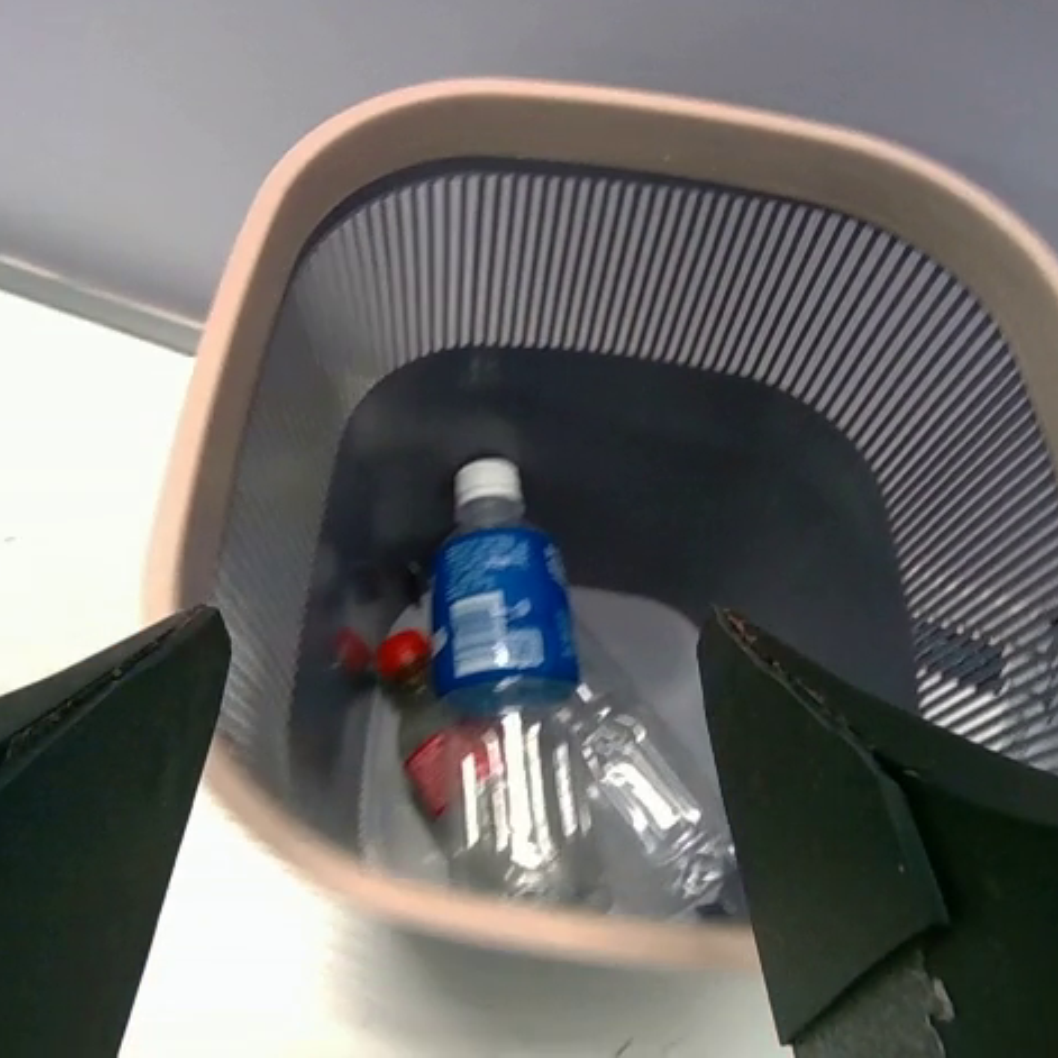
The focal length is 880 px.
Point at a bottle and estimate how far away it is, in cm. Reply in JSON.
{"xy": [515, 821], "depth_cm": 34.4}
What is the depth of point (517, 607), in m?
0.371
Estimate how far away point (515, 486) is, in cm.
40.5
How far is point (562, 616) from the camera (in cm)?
38.2
